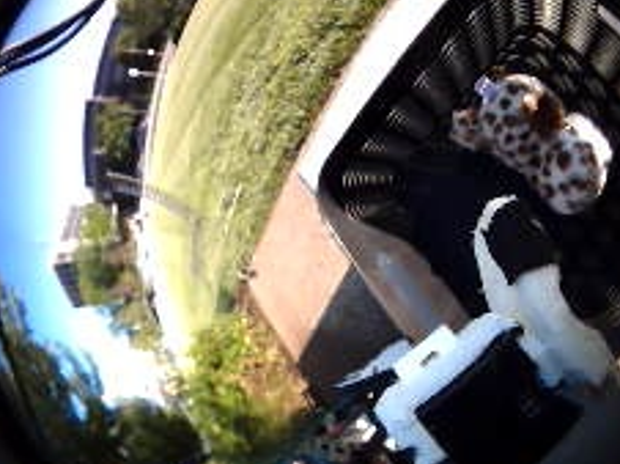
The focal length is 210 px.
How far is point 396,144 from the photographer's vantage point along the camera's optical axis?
0.20 meters

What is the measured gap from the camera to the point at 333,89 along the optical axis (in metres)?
0.92

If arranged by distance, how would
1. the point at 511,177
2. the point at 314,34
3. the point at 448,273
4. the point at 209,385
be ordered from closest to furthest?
1. the point at 511,177
2. the point at 448,273
3. the point at 314,34
4. the point at 209,385

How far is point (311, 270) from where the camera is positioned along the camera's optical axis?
1.26 metres

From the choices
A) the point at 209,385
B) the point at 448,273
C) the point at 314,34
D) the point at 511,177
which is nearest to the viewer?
the point at 511,177

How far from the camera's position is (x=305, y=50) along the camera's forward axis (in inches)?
39.29

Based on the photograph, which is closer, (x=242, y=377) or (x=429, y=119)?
(x=429, y=119)

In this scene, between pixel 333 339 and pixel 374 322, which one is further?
pixel 333 339

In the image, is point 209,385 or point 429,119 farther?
point 209,385

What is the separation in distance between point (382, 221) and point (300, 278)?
116.6 cm

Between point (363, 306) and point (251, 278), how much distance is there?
1207 millimetres

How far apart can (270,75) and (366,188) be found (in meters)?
1.56

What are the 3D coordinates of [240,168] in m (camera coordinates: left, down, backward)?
(0.615, -0.533, -1.724)

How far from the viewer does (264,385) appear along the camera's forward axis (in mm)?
1558

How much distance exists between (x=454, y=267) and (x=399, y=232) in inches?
3.35

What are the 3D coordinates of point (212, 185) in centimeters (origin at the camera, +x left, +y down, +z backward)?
(114.9, -52.3, -230.7)

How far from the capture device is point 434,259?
0.24 metres

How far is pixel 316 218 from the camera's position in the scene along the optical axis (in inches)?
45.58

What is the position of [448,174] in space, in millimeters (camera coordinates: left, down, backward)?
(-166, -69, -211)

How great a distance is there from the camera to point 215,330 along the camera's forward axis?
5.860 ft

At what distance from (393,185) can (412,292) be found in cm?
14.7

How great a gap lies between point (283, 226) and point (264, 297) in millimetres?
745

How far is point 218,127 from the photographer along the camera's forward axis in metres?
2.09
